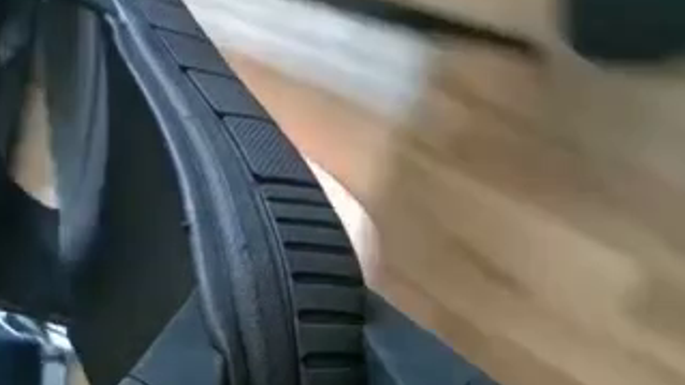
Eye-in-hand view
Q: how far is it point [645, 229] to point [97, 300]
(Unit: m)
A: 0.359 m
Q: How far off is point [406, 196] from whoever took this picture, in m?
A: 0.537 m
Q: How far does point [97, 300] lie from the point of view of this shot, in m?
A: 0.200 m
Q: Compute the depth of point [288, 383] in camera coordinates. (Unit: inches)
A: 3.2 in
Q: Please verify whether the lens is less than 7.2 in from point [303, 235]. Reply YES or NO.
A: YES
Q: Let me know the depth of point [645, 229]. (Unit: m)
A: 0.455 m
